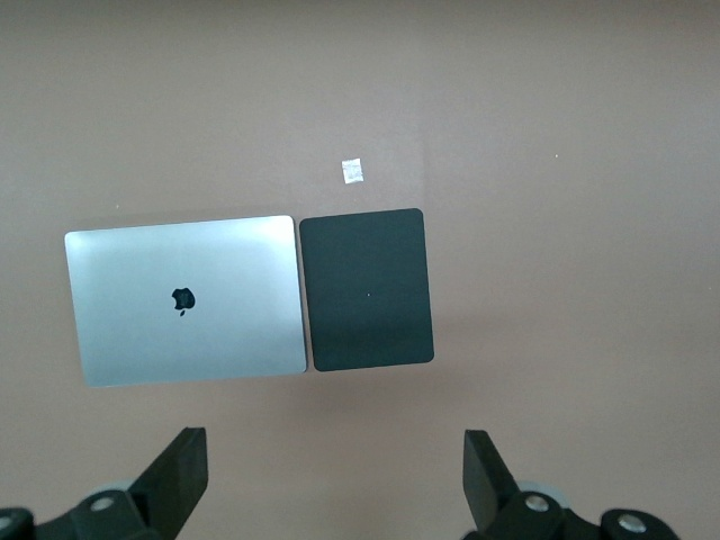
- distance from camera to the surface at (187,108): 55.3 centimetres
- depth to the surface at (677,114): 55.1 centimetres
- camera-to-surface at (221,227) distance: 56.2 centimetres
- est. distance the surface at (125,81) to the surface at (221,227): 22.1 centimetres
